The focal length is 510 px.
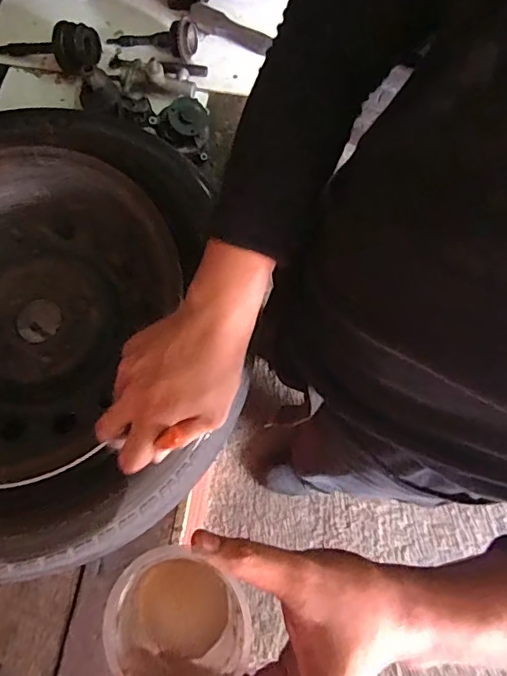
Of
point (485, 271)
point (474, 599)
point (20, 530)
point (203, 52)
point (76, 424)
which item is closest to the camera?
point (485, 271)

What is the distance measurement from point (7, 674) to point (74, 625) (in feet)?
0.287

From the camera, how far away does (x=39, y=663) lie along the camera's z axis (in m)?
0.638

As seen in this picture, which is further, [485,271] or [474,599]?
[474,599]

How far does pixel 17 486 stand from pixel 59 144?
0.388 m

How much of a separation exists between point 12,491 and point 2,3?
0.866m

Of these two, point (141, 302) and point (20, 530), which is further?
point (141, 302)

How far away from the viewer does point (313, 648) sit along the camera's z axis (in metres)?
0.283

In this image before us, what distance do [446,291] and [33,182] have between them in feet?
1.769

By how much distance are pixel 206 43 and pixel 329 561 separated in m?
0.838

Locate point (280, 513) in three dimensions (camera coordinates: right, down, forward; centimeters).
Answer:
(5.4, 38.8, 130.9)

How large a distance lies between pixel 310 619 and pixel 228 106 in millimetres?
752

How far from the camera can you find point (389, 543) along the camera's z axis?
131.2 centimetres

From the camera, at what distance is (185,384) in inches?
14.74

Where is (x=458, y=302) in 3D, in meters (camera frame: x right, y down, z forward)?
(0.103, -0.024, 0.271)

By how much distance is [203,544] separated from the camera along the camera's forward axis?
0.943ft

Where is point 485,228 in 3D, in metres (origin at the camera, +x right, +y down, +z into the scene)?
(0.113, -0.059, 0.255)

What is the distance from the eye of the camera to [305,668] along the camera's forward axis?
0.278 meters

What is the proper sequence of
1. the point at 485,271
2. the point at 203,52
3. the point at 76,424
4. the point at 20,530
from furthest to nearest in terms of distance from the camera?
the point at 203,52, the point at 76,424, the point at 20,530, the point at 485,271

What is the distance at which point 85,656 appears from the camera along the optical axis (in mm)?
640

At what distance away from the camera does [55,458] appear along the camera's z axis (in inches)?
20.09

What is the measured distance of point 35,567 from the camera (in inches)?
19.79

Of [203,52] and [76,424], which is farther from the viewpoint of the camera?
[203,52]
